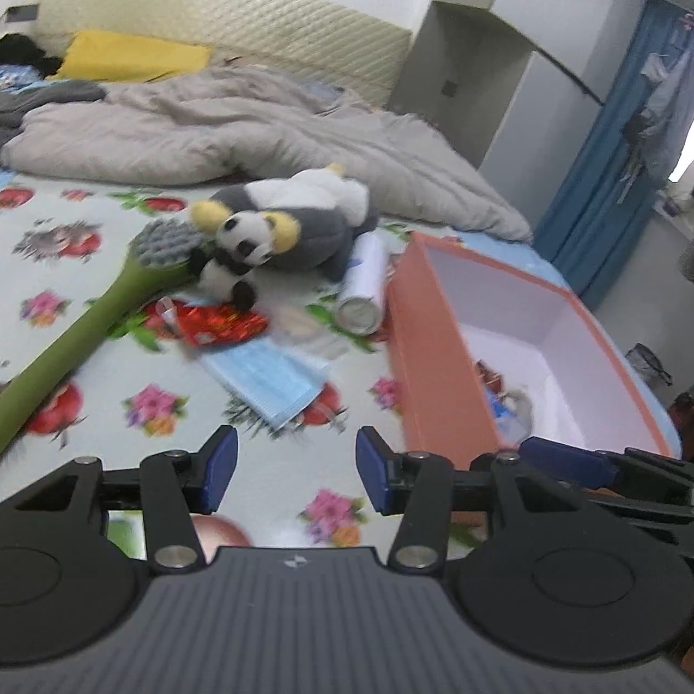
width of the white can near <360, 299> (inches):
2.0
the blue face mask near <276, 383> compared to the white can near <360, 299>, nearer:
blue face mask
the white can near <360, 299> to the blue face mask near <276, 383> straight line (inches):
6.0
